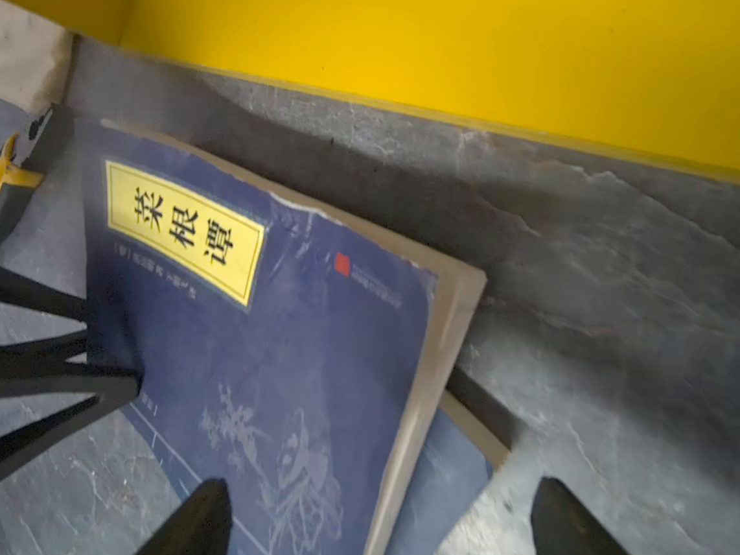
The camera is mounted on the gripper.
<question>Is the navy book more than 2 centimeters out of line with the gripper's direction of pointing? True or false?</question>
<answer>True.</answer>
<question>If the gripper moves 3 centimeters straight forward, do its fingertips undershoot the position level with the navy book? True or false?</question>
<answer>True.</answer>
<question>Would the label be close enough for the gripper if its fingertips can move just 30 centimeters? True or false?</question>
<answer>True.</answer>
